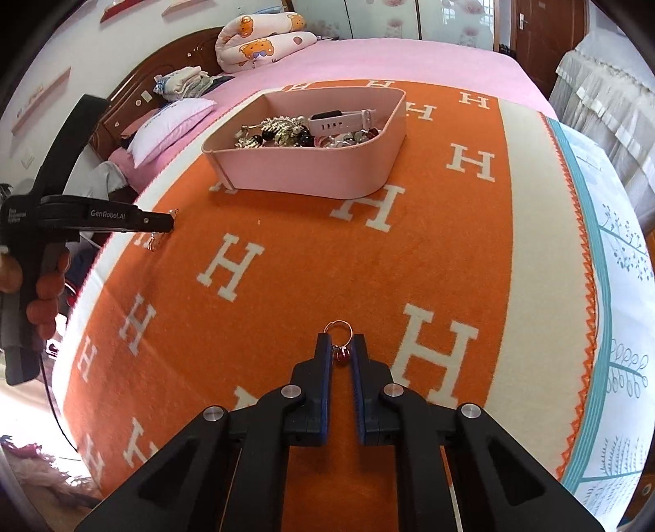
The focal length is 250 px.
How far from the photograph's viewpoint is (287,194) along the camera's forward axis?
0.196m

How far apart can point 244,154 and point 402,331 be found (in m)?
0.170

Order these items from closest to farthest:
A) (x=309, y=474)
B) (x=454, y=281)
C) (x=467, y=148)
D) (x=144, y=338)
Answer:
(x=309, y=474), (x=454, y=281), (x=144, y=338), (x=467, y=148)

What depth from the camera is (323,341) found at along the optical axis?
11.6 centimetres

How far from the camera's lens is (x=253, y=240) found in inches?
7.03

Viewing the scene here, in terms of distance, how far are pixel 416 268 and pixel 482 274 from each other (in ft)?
0.138

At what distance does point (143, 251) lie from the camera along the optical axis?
21.0 cm

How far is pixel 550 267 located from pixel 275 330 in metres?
0.186

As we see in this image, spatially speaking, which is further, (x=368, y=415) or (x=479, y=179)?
(x=479, y=179)

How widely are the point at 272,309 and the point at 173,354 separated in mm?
85

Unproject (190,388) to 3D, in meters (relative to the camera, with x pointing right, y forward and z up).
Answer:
(-0.096, 0.132, -0.069)

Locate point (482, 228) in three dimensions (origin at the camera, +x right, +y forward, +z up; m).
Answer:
(0.098, 0.149, 0.036)

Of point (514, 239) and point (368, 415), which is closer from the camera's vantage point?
point (368, 415)

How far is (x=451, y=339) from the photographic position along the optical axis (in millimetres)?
121

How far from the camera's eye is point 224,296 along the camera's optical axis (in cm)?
16.0

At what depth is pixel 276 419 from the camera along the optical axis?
0.066 meters

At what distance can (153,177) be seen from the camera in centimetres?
70.8
